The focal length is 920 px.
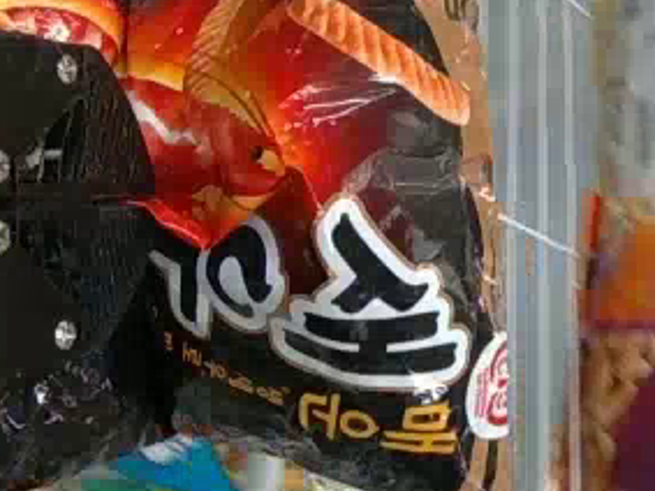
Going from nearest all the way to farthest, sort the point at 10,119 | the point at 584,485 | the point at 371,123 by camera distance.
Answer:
the point at 10,119 < the point at 371,123 < the point at 584,485

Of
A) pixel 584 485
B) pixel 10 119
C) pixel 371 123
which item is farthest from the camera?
pixel 584 485

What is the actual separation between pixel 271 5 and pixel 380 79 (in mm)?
30

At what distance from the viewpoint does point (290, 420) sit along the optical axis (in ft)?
0.649

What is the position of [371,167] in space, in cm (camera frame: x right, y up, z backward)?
(0.9, 1.6, -18.6)

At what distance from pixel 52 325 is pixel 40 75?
0.130 feet

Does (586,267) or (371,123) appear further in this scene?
(586,267)

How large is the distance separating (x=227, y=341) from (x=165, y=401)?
0.026 m

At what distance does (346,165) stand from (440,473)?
70 millimetres

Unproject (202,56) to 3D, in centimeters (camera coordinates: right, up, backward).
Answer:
(-2.7, 4.2, -20.7)

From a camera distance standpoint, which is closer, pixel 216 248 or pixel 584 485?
pixel 216 248

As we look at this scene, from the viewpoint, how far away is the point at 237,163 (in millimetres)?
190

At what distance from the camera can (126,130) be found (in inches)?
6.95

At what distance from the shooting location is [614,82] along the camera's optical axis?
1.570 feet

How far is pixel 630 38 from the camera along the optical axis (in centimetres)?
46.8

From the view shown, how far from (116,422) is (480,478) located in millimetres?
78

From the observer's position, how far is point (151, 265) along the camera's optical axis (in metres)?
0.200

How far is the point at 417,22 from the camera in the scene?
19.5 cm

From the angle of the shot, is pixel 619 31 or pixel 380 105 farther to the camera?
pixel 619 31

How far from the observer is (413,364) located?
0.621 ft

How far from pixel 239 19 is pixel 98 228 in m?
0.062

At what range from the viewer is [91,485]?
0.497 m

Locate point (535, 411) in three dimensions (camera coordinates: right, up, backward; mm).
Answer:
(100, -80, -434)
